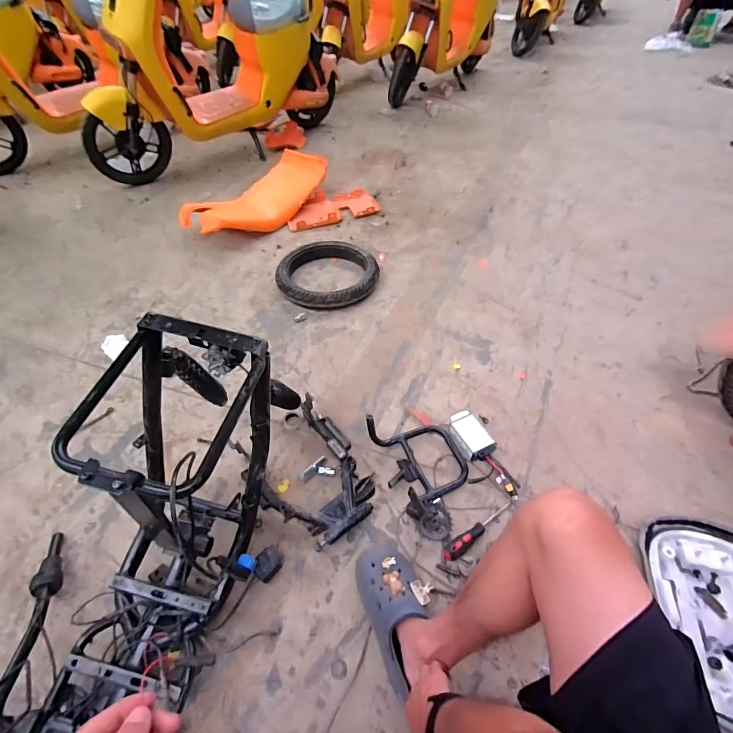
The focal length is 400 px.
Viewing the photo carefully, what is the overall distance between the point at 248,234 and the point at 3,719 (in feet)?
4.966

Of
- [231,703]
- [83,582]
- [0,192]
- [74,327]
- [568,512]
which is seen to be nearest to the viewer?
[568,512]

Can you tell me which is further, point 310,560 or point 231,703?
point 310,560

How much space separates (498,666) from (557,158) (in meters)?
2.319

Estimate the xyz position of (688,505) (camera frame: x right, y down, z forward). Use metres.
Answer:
(0.735, 0.318, 0.911)

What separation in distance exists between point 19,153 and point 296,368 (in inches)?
84.07

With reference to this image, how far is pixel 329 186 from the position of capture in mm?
1982

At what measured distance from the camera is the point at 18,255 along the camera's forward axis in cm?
160.1

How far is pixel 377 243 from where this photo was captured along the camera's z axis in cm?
164.9

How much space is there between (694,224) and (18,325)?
2.531 metres

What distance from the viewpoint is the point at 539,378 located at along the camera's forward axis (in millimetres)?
1146

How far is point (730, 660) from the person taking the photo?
71.0 cm

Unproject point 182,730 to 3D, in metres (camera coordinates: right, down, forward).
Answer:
(-0.306, 0.607, 0.665)

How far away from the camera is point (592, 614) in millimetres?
421

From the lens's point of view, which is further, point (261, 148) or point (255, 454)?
point (261, 148)

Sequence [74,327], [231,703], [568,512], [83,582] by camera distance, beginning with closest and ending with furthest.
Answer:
[568,512] → [231,703] → [83,582] → [74,327]

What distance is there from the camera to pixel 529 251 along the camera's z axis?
1586mm

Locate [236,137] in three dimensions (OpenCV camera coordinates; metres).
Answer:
(-0.744, -1.305, 2.277)

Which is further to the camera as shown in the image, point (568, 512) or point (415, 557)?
point (415, 557)

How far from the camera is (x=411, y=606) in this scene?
71.7 centimetres

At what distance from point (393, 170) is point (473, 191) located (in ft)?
1.561

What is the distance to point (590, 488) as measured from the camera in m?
0.933

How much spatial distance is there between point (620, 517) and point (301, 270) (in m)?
1.239
